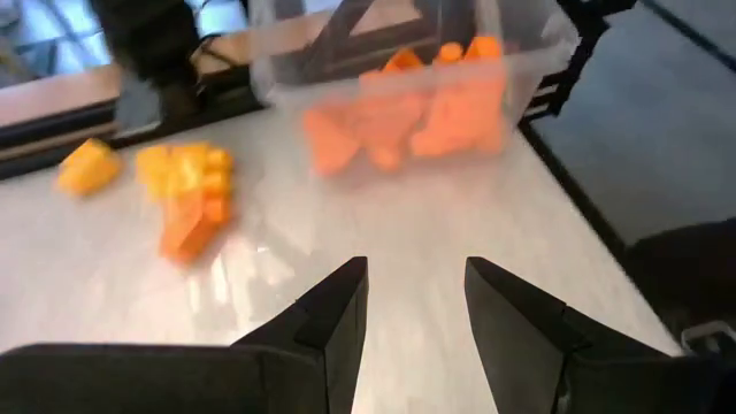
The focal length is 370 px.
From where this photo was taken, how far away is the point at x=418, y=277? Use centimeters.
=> Approx. 34.9 centimeters
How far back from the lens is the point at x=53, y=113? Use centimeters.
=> Approx. 46.1 centimeters
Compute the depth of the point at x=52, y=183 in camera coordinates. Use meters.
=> Approx. 0.422 meters
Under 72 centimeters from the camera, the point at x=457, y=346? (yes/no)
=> Yes
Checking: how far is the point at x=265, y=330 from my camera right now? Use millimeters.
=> Approx. 64 millimeters
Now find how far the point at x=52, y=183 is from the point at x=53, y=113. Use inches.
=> Approx. 4.1 inches
